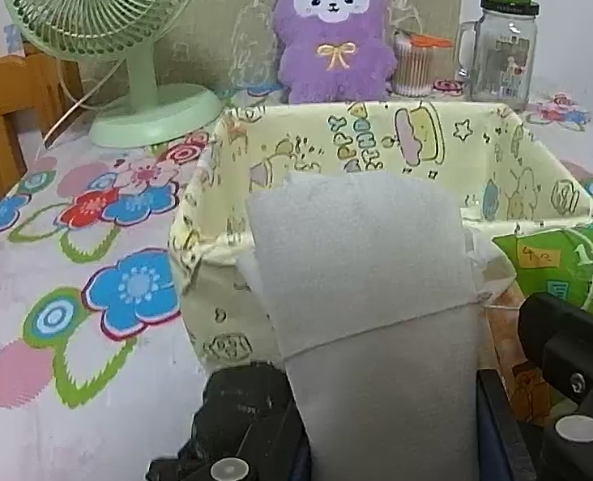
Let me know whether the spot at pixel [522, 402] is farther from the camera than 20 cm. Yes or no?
No.

